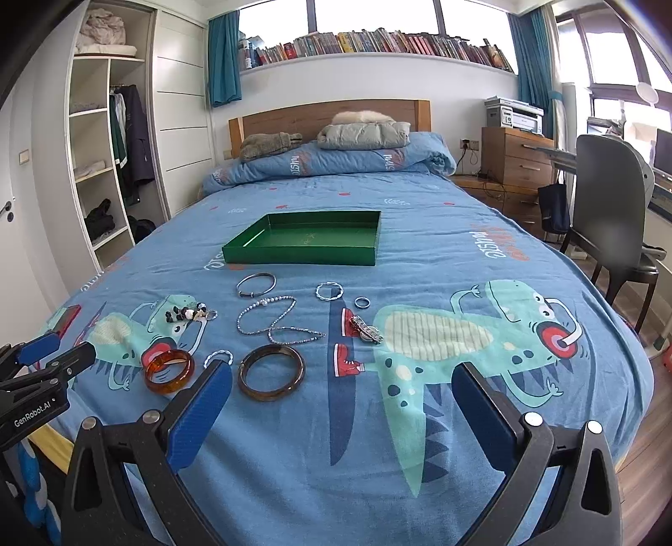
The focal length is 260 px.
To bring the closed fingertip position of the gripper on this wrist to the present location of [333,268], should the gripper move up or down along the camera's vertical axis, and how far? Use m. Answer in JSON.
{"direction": "up", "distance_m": 0.067}

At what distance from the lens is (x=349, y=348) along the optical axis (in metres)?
0.29

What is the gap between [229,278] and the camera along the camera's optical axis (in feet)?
1.45

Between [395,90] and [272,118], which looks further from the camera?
[272,118]

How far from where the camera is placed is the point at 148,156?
3.761 ft

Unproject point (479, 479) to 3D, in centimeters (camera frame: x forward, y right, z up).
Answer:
(14.3, 11.0, -15.5)

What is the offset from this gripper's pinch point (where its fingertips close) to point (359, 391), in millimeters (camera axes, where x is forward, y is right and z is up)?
(112, 16, -67)

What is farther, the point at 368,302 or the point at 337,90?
the point at 337,90

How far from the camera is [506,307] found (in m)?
0.32

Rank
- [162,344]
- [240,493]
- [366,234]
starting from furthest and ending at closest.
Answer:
[366,234] → [162,344] → [240,493]

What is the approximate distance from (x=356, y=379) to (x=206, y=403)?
0.19 m

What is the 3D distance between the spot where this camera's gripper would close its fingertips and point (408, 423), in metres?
0.13

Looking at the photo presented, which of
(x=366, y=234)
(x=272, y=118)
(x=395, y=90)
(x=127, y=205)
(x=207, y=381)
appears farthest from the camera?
(x=272, y=118)

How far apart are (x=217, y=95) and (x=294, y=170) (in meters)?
1.10

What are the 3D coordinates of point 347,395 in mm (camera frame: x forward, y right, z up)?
(239, 5, -107)

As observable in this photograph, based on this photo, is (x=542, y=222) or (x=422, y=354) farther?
(x=542, y=222)

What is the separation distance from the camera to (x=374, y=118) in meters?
1.38

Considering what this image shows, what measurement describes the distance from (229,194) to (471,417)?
1.46 meters

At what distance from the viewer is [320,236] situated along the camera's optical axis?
1.860 ft

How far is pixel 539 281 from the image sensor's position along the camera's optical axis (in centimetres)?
35.8

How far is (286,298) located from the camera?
37.7 cm

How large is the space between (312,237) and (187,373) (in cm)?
39.1

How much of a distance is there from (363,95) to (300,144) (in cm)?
69.0

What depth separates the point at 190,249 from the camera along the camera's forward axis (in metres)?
0.59

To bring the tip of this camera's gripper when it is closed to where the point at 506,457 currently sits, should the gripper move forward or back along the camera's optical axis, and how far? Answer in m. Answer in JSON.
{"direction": "back", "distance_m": 0.075}

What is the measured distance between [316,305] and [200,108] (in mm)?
2207

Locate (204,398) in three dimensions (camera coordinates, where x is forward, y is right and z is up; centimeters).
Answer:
(8.0, -5.1, -4.2)
